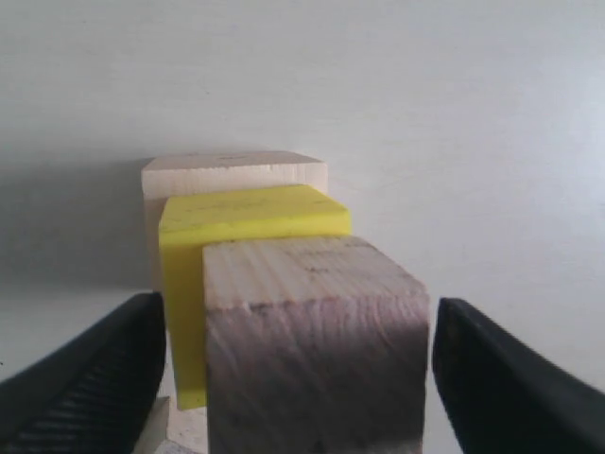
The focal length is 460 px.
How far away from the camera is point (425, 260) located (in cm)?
32.0

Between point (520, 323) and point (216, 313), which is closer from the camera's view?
point (216, 313)

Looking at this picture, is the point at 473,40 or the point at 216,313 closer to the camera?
the point at 216,313

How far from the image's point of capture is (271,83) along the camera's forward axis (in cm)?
27.7

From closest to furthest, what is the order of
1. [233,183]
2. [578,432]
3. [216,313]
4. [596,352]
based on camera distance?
1. [578,432]
2. [216,313]
3. [233,183]
4. [596,352]

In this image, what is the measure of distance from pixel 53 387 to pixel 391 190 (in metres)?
0.255

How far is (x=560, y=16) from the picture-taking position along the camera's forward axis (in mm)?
311

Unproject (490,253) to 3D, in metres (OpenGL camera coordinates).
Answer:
(0.133, -0.033, -0.330)

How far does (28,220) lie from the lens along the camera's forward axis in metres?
0.260

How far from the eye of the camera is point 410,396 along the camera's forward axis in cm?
10.9

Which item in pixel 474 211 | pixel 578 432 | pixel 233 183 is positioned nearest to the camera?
pixel 578 432

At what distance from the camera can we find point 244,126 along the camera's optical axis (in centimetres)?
27.7

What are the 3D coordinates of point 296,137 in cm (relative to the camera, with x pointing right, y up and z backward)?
(-0.3, 4.2, -28.5)

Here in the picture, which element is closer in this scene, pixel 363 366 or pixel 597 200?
pixel 363 366

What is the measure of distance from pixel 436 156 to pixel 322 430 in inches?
9.23

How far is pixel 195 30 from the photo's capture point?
26.3 cm

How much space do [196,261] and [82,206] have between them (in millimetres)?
153

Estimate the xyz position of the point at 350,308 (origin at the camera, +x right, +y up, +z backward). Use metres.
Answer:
(0.011, -0.023, -0.103)

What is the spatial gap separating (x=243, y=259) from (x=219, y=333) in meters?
0.031

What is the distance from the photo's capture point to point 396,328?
10.6cm

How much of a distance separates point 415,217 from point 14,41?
0.254 m

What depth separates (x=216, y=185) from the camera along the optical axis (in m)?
0.196

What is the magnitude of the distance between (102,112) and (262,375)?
8.17 inches
